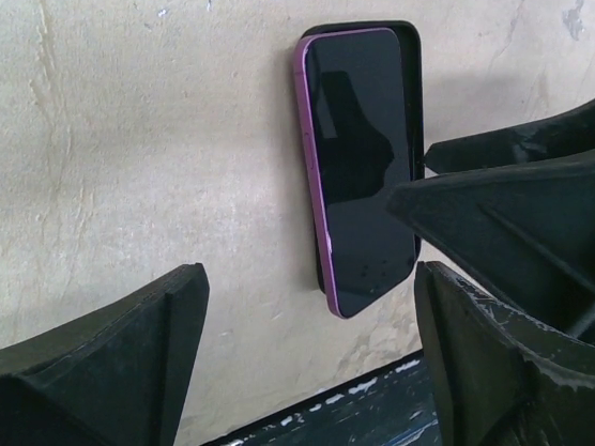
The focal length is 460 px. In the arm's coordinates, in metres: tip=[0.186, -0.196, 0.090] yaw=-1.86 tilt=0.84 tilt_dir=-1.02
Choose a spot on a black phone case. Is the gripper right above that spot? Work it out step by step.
Black phone case: pixel (407, 33)
Spot straight below the gripper: (210, 211)
Offset right in the image ≈ 0.112 m
Offset up in the image ≈ 0.084 m
Image right, in the arm's axes = (cos(yaw), sin(yaw)) = (cos(-1.86), sin(-1.86)) = (-0.285, -0.958)
Image up, in the arm's axes = (-sin(yaw), cos(yaw)) = (0.958, -0.285)
Move = offset right × image right + offset up × image up = 0.112 × (-0.285, -0.958) + 0.084 × (0.958, -0.285) = (0.049, -0.131) m
Target = tip + move = (0.186, -0.196) + (0.049, -0.131) = (0.235, -0.327) m
Length of the move = √(0.049² + (-0.131)²) = 0.140 m
Lined up (within 0.02 m)? 0.140 ≥ 0.02, so no
